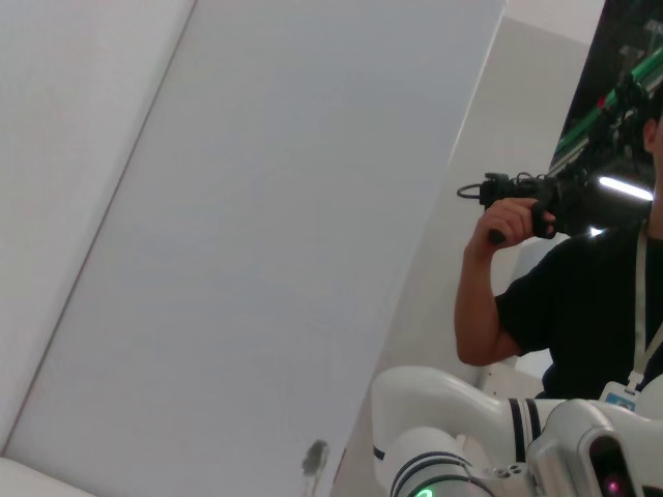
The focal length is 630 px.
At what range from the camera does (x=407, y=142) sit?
728 millimetres

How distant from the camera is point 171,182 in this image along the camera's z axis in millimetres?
728

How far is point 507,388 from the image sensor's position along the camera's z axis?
1318mm

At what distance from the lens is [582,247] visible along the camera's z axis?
0.955 m

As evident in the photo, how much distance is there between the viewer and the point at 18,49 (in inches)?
19.84

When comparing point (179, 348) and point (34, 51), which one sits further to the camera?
point (179, 348)

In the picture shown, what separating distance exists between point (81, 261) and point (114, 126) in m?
0.159

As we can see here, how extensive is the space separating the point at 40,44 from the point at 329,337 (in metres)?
0.403

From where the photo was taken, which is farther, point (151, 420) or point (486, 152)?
point (486, 152)

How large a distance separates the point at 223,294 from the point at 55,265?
178 millimetres

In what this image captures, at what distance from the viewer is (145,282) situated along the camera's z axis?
2.358 ft

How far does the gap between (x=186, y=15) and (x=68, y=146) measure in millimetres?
240

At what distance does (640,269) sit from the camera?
2.846 ft

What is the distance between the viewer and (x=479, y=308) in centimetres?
101.4

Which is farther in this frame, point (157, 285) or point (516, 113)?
point (516, 113)

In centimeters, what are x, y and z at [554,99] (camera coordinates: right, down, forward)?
(53.5, -35.3, 147.9)

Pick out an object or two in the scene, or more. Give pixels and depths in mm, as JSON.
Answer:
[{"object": "person", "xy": [581, 300], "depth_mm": 925}]

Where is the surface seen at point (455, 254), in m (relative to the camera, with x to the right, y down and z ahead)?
(0.292, 0.006, 1.412)
